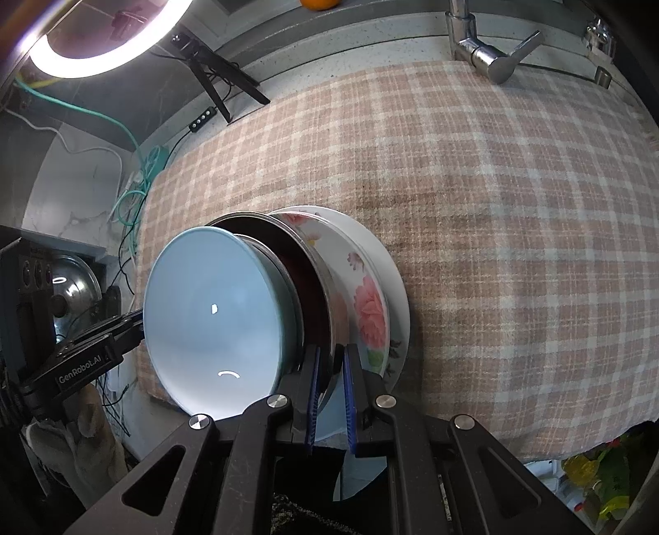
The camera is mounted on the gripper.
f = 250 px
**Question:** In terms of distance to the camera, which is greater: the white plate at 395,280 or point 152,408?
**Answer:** point 152,408

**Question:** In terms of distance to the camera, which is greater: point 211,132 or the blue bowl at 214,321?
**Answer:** point 211,132

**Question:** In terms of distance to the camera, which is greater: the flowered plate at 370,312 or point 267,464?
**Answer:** the flowered plate at 370,312

